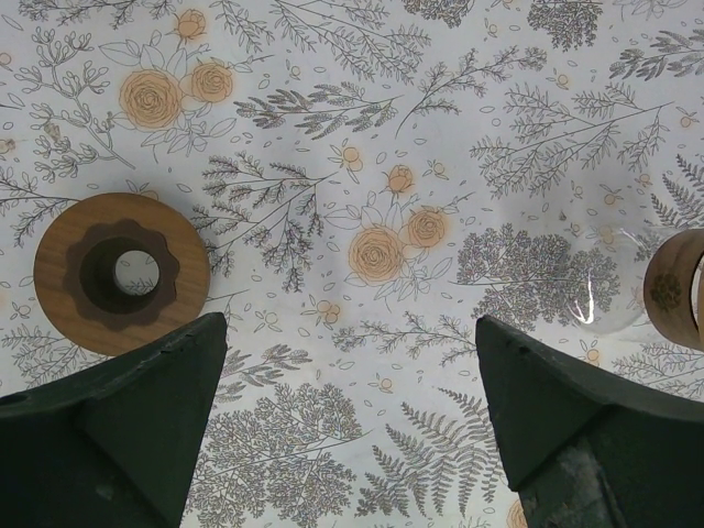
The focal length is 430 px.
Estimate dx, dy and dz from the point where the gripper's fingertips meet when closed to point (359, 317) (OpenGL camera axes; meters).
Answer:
(0.006, -0.015, -0.154)

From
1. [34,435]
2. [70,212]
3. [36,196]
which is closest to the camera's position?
[34,435]

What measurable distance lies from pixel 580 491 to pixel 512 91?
297 mm

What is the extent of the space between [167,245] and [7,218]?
11.1 cm

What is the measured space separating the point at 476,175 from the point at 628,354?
186mm

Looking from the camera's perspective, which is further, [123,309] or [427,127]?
[427,127]

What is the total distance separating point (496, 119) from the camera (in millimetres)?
311

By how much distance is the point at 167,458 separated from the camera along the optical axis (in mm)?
104

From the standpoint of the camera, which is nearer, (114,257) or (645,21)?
(114,257)

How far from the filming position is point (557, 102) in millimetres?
316

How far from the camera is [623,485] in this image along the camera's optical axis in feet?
0.22

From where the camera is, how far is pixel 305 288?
298 millimetres

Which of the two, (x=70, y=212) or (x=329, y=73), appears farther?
(x=329, y=73)

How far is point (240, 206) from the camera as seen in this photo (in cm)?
29.0

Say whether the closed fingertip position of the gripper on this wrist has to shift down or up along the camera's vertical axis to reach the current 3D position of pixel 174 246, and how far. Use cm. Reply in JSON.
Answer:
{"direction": "up", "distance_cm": 3.2}

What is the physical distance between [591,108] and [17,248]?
0.41 m

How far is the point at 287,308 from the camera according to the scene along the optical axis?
0.30 m

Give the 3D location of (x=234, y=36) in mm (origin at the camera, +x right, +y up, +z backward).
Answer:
(-79, 155, -285)

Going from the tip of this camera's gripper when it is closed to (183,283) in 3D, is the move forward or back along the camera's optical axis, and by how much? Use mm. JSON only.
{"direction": "forward", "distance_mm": 113}

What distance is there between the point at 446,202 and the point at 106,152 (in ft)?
0.76

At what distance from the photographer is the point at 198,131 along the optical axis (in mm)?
284

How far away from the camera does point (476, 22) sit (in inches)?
12.04

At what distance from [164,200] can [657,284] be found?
12.00 inches

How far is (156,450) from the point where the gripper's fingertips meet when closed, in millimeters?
71

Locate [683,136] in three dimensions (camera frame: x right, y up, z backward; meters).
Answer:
(0.258, 0.102, -0.331)

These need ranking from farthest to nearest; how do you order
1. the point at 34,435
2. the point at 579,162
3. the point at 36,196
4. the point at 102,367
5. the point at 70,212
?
1. the point at 579,162
2. the point at 36,196
3. the point at 70,212
4. the point at 102,367
5. the point at 34,435

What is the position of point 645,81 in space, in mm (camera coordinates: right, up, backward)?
(223, 143, -325)
